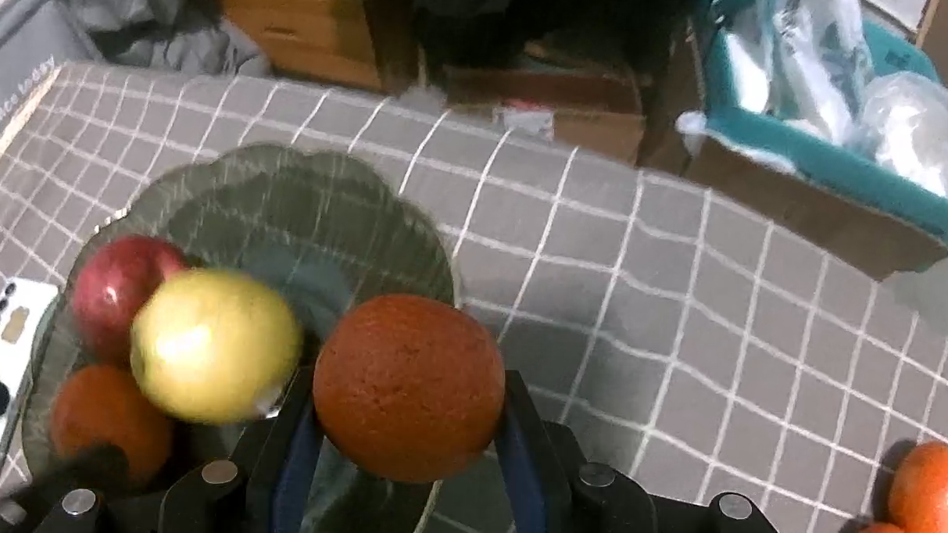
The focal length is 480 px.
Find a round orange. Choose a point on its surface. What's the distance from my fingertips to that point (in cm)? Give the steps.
Where the fingertips would meet: at (411, 395), depth ≈ 12.9 cm
Round orange: at (409, 386), depth ≈ 9.3 cm
Ahead = object depth − fingertip depth = 9.3 − 12.9 = -3.6 cm
Right of the fingertips ≈ -0.1 cm
Down from the fingertips ≈ -1.2 cm
Total distance = √(ahead² + right² + down²) = √((-3.6)² + (-0.1)² + (-1.2)²) = 3.8 cm
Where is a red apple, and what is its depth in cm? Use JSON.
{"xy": [126, 270], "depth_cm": 20.8}
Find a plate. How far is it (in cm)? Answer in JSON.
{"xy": [317, 224], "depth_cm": 26.5}
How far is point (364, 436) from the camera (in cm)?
9.3
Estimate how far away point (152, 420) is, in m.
0.198
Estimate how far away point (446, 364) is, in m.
0.096
